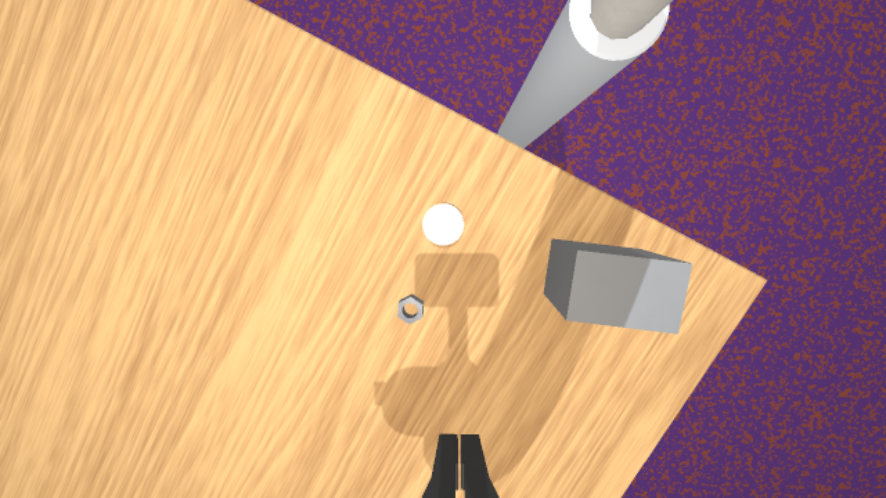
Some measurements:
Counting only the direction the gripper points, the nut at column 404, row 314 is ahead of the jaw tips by 250 millimetres.
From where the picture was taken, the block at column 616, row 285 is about 315 millimetres away.
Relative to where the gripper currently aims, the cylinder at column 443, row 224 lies 11 millimetres to the left and 71 millimetres up.
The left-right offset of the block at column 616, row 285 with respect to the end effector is 130 millimetres to the right.
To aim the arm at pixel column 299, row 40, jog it 156 millimetres to the left and 251 millimetres up.
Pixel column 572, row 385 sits 302 millimetres from the gripper's fingertips.
